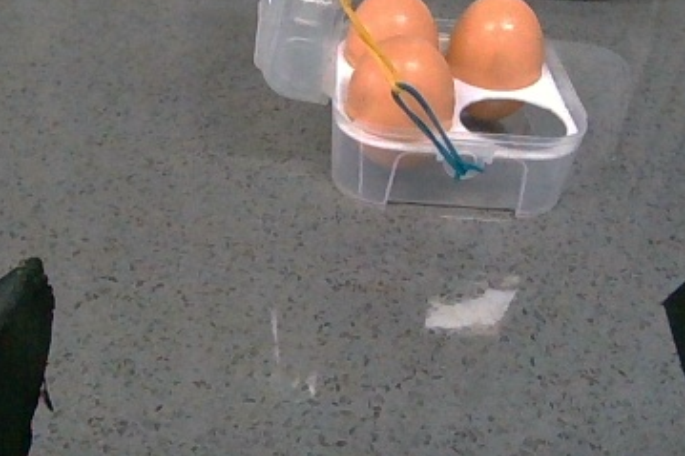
I want to know the distance between the gripper fingertips and the box at pixel column 456, row 163.
approximately 0.19 m

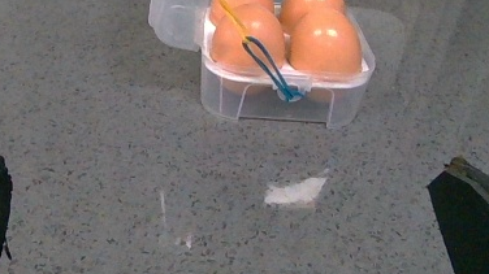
I want to know the distance between the gripper fingertips and the clasp at pixel column 260, row 53.
approximately 0.18 m

